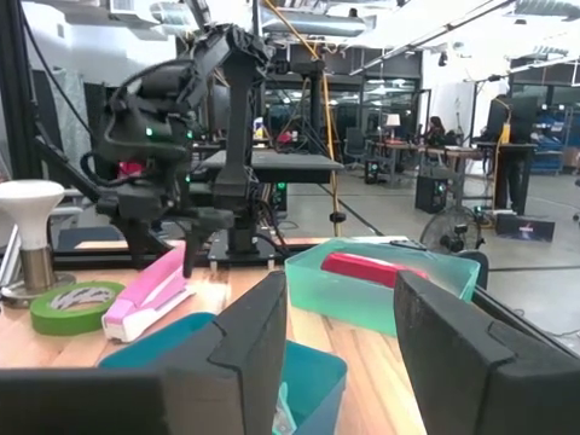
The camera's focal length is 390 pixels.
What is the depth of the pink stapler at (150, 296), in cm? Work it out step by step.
True span ~ 6.5 cm
Endpoints: (136, 279), (165, 315)
Span in pixels = sqrt((165 - 136)**2 + (315 - 279)**2) = 46 px
Distance = focal length * true span / span in pixels = 390 * 6.5 / 46 = 55.1 cm
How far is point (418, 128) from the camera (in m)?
5.464
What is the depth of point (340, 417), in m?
0.363
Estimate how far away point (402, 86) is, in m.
5.501
